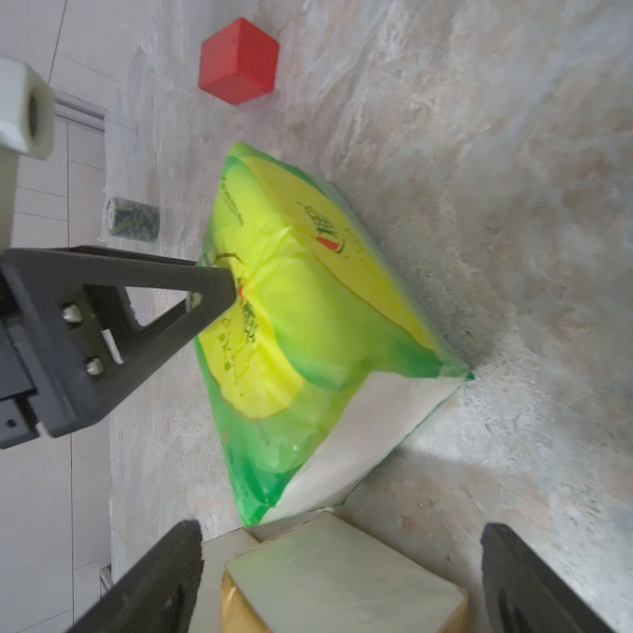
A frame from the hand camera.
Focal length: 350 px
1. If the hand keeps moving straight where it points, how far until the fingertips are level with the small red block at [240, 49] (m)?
0.218 meters
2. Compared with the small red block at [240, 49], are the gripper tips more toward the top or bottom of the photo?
bottom
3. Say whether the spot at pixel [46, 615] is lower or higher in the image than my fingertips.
lower
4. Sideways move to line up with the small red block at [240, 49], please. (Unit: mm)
66 millimeters to the left
